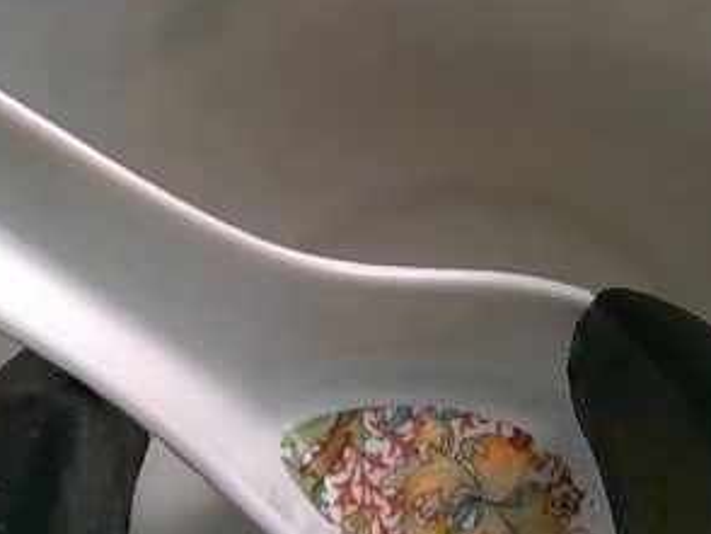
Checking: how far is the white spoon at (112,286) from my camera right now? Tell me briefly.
Measured from the camera, the white spoon at (112,286) is 9 cm away.
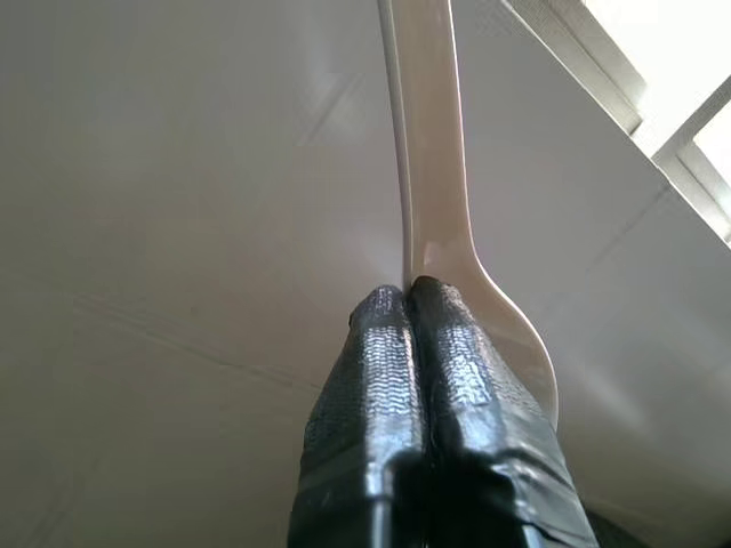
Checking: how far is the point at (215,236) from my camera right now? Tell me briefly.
Measured from the camera, the point at (215,236) is 24 cm away.
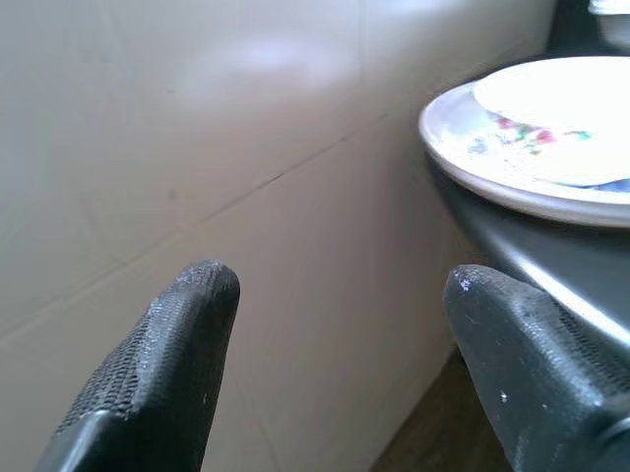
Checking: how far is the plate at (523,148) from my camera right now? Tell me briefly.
Measured from the camera, the plate at (523,148) is 29 cm away.
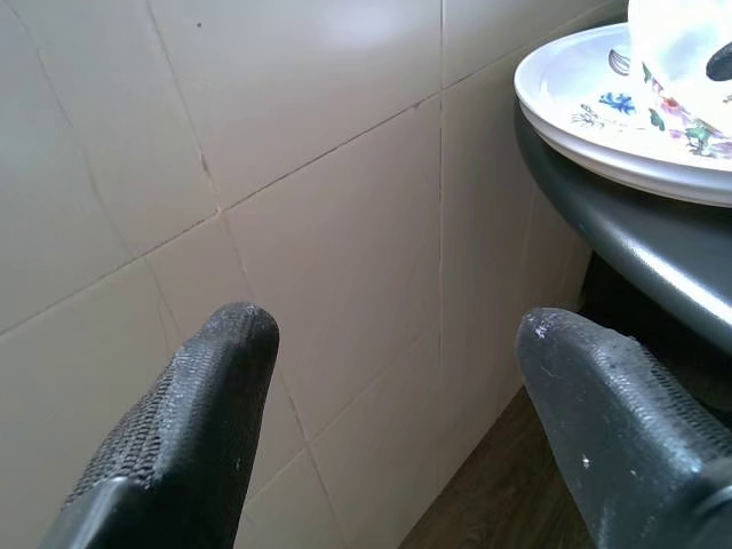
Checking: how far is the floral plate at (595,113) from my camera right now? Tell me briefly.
Measured from the camera, the floral plate at (595,113) is 28 cm away.
